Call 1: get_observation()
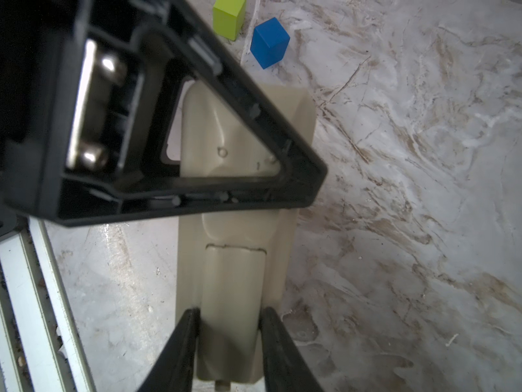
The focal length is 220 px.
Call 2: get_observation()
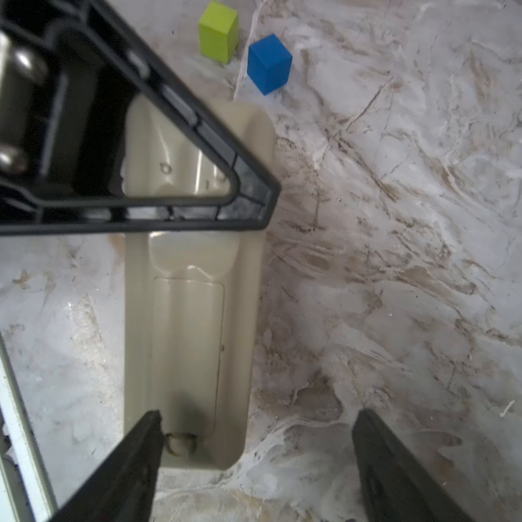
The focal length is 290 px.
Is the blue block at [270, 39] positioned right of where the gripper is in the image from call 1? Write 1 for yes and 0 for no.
1

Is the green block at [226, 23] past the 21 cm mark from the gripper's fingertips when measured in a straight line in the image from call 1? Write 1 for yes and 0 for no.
1

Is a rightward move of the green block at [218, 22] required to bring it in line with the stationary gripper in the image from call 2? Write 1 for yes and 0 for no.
1

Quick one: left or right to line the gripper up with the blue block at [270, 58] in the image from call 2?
right

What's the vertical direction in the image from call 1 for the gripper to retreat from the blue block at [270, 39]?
down

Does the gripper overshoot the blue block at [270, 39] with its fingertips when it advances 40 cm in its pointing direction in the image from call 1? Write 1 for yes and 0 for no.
1

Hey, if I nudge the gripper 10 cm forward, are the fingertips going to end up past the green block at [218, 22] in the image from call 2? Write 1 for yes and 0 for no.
0

